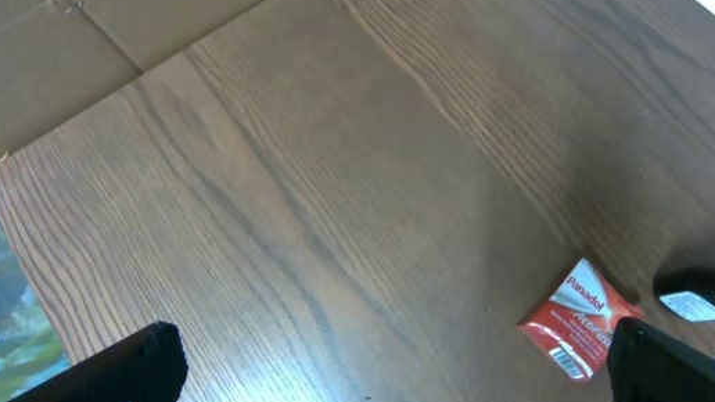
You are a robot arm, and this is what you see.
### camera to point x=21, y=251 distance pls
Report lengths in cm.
48.8

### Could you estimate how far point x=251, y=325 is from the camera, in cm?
44.6

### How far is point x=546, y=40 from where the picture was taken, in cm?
51.9

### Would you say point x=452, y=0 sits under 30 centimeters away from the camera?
no

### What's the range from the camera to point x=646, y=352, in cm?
8.2

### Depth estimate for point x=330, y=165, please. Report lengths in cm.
49.0

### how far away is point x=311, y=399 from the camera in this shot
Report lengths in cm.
42.1

